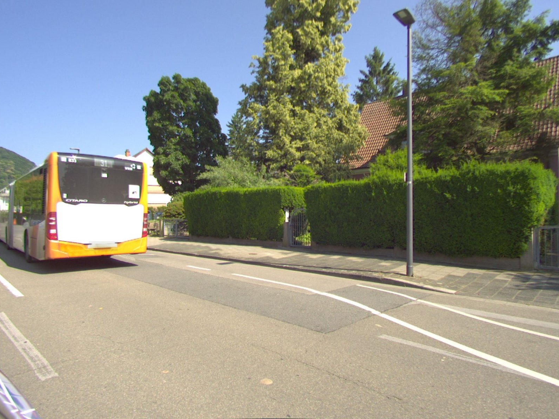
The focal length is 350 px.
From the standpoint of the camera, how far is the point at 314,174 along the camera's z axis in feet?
53.7

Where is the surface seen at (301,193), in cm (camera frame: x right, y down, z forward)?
(90, -61, 1418)

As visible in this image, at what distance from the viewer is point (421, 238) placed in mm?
9971

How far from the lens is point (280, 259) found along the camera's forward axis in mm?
10788

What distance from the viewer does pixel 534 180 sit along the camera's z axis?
8.15m

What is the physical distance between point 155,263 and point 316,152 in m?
11.5

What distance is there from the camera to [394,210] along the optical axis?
34.1ft

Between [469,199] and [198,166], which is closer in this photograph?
[469,199]

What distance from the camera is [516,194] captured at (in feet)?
27.4

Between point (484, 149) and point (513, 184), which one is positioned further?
point (484, 149)

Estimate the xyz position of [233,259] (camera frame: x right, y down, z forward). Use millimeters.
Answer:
(-1500, 1590, 11341)

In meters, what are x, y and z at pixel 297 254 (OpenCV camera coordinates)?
(0.59, 1.46, 11.65)

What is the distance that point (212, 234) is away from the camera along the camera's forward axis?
1687 cm

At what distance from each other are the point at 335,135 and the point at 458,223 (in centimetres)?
1280

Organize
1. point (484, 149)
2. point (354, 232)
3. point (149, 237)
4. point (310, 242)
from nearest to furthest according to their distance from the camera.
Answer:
point (149, 237)
point (354, 232)
point (310, 242)
point (484, 149)

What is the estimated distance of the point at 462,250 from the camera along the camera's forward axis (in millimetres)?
9336

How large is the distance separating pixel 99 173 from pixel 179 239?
35.3ft

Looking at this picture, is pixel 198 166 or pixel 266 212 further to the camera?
pixel 198 166

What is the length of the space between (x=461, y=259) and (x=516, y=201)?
202 cm

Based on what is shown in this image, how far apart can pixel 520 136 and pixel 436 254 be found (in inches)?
284

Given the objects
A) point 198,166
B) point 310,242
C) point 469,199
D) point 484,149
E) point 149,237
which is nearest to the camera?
point 469,199

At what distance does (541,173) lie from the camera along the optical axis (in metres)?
8.20

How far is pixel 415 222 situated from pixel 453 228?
3.28ft
